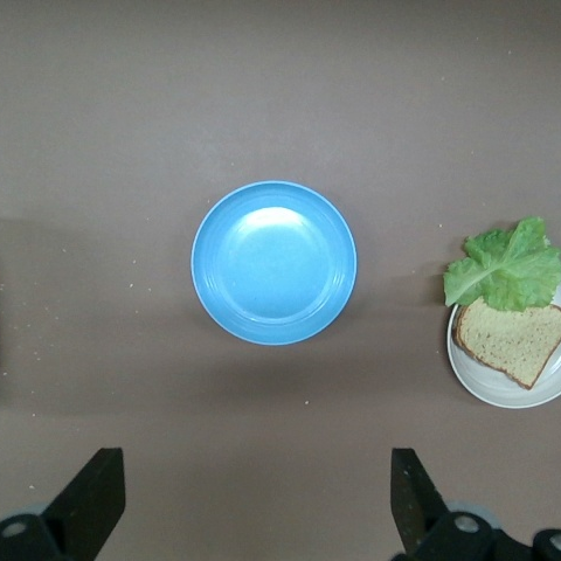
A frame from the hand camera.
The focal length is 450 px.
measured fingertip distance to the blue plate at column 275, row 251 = 410 millimetres
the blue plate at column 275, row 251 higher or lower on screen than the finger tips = higher
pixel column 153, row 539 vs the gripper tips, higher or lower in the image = lower
